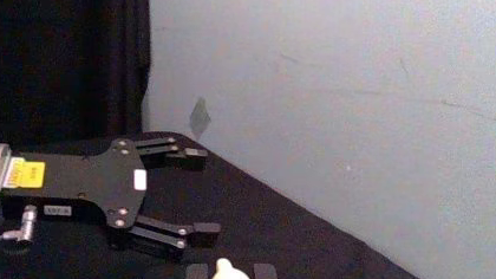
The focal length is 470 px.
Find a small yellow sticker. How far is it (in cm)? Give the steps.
Pixel: (26, 175)
Edges: (11, 172), (42, 176)
Size in the image = √((42 - 11)² + (176 - 172)²) = 31 px
Real size ≈ 2.1 cm
Depth = focal length × real size / size in the image = 470 × 2.1 / 31 = 31.8 cm
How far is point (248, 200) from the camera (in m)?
0.619
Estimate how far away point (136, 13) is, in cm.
92.2
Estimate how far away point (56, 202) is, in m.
0.314
